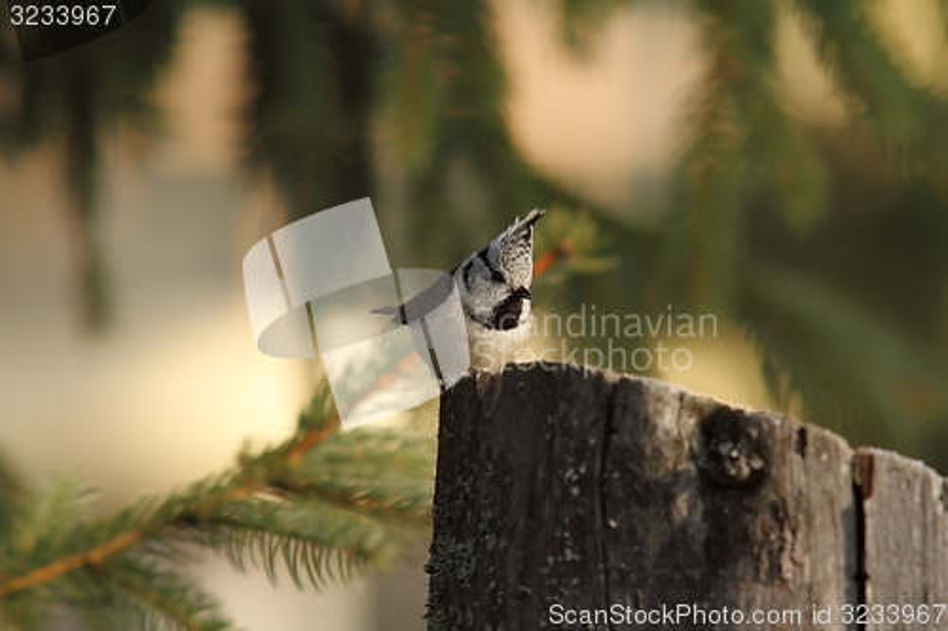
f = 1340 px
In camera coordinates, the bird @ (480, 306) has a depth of 22 inches.
